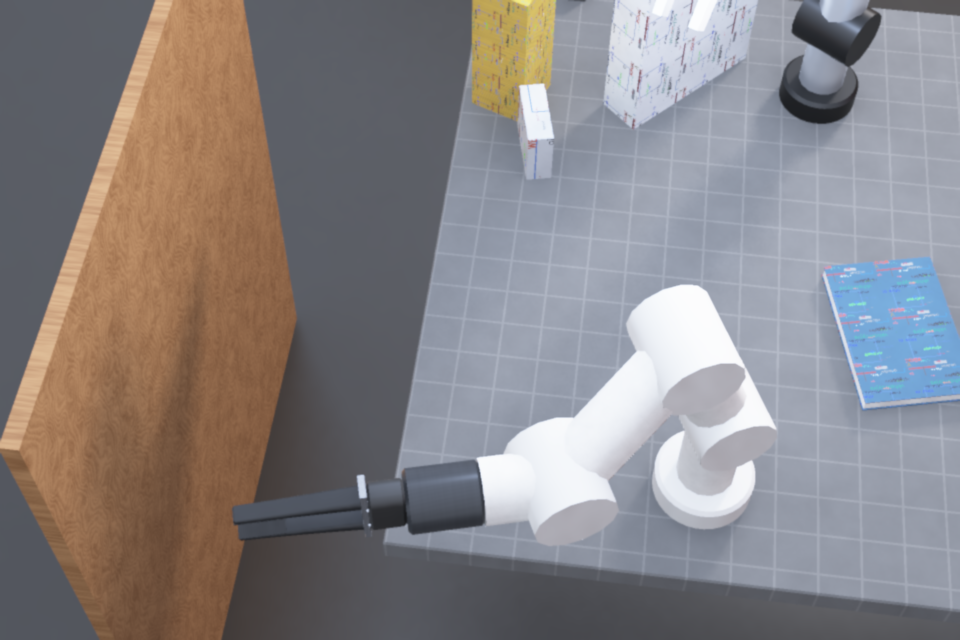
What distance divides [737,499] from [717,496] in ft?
0.065

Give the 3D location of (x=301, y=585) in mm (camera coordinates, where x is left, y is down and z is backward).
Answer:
(289, 430, -2418)

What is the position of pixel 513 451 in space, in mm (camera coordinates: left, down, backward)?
(-29, 115, -1299)

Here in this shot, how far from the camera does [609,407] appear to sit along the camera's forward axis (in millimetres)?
1272

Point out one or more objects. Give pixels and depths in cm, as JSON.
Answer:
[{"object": "box", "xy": [535, 131], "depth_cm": 170.3}]

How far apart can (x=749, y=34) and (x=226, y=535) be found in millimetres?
1113

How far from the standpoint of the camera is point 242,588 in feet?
7.922

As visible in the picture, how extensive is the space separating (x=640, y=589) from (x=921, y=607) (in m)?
0.988

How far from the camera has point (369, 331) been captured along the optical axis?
8.850ft

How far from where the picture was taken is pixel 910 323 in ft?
5.333

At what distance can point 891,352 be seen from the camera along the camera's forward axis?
1604 millimetres

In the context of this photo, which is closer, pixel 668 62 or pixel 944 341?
pixel 944 341

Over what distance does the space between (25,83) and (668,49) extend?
68.71 inches

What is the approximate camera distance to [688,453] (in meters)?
1.443

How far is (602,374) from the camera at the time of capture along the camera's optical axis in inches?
63.16

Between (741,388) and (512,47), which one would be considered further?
(512,47)

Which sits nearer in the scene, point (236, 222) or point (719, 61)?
point (719, 61)

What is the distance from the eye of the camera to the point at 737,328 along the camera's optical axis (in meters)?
1.639
